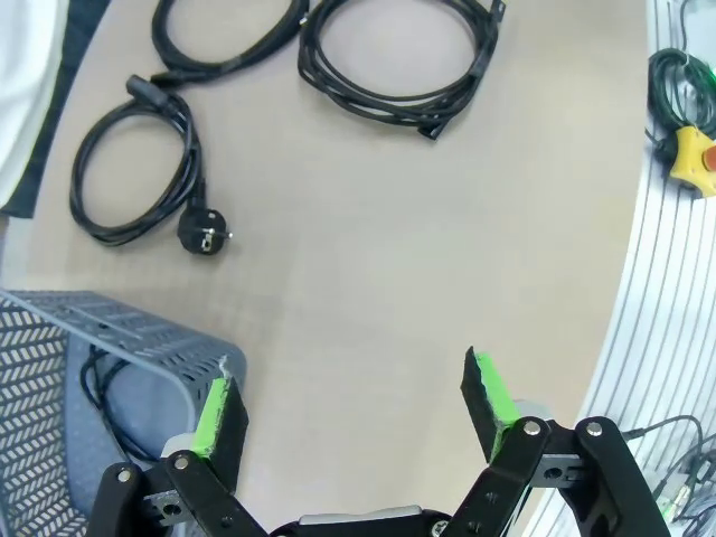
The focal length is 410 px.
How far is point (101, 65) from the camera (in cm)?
33.7
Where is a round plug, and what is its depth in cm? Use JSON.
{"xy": [201, 231], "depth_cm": 30.2}
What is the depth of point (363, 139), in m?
0.325
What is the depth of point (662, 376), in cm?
45.0
